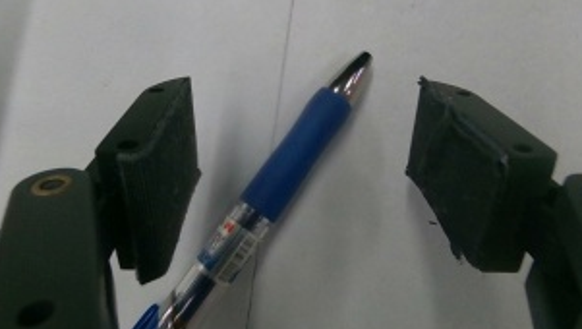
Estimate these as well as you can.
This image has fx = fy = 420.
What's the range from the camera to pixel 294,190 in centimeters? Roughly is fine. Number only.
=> 11
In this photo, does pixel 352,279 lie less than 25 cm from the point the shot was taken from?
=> yep
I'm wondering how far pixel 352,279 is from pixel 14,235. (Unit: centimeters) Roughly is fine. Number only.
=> 8
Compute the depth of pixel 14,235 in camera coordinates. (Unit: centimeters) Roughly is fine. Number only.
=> 6
